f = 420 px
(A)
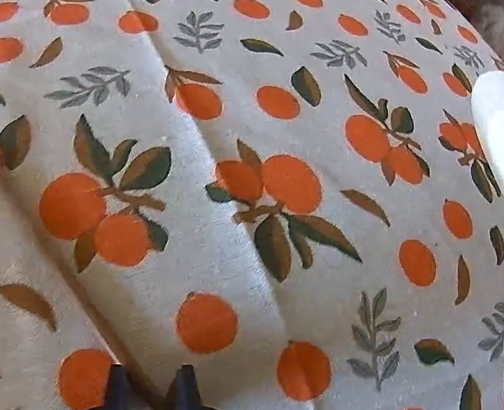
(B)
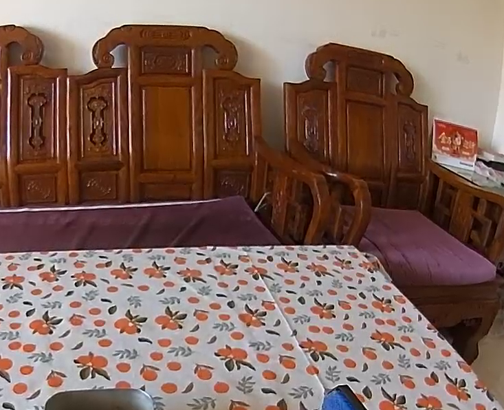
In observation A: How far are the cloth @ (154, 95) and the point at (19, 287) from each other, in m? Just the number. 0.099
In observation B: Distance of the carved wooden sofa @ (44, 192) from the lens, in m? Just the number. 1.379
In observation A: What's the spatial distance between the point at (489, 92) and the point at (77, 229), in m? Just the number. 0.153
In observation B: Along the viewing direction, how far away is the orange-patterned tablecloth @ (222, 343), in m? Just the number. 0.620
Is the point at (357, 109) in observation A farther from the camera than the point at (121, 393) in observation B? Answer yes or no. No.
